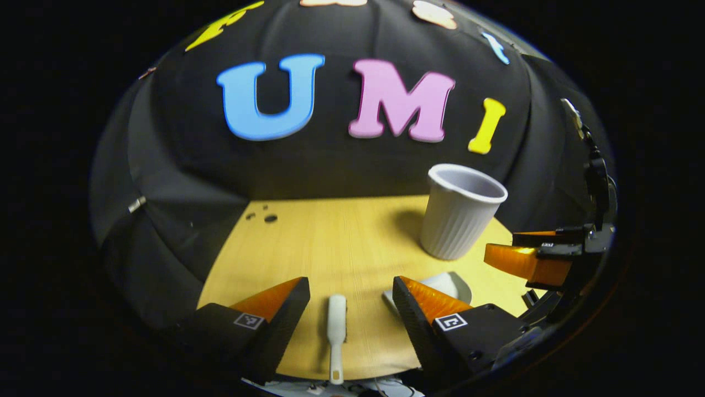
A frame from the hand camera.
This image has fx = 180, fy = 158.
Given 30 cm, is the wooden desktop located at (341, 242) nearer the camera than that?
no

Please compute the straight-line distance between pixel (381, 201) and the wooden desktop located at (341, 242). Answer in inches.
approximately 10.4 in

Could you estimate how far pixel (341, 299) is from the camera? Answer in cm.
approximately 25.8 cm

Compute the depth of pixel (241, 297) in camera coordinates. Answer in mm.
approximately 252 mm

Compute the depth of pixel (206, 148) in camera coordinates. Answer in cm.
approximately 39.4 cm

